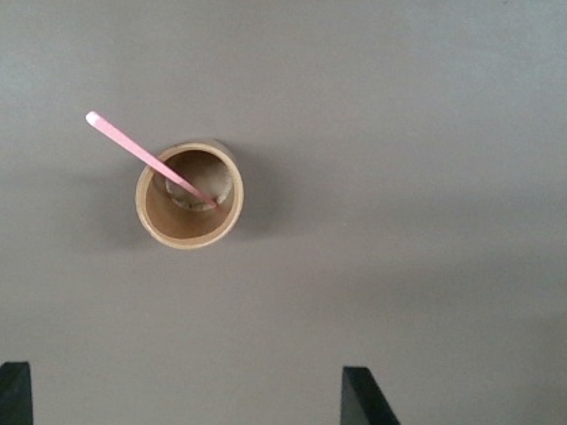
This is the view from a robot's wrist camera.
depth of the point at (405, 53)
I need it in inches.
I'd say 20.3 in.

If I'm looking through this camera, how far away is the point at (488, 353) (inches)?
23.0 in.

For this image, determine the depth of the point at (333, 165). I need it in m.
Its depth is about 0.529 m.

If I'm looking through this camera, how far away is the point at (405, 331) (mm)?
571 mm from the camera.

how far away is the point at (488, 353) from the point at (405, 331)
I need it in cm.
Roughly 9.2 cm in a straight line.

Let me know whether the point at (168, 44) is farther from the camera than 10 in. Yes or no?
yes

